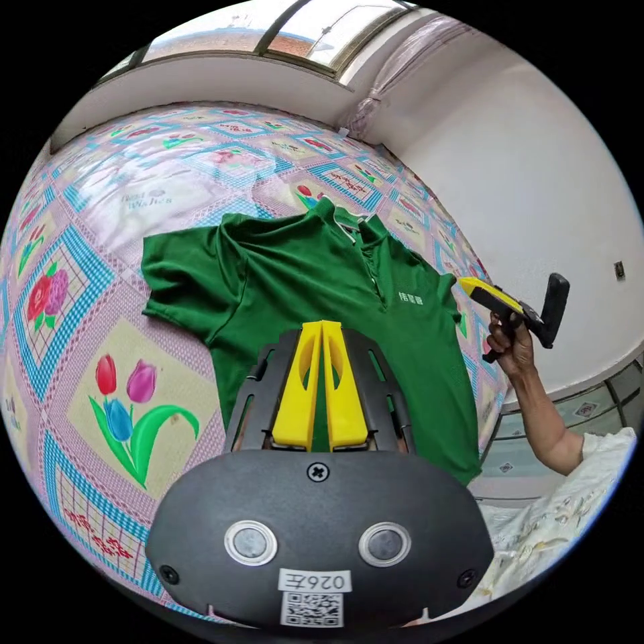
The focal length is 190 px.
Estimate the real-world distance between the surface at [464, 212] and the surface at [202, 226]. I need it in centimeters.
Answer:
156.2 centimeters
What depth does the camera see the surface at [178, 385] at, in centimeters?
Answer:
Close to 17.8 centimeters.
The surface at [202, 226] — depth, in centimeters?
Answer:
26.1 centimeters, roughly.
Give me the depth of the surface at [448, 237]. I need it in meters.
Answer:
About 0.925 meters.
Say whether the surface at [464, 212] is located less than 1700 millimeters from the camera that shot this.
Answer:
yes
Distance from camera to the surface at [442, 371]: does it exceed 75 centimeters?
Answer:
no
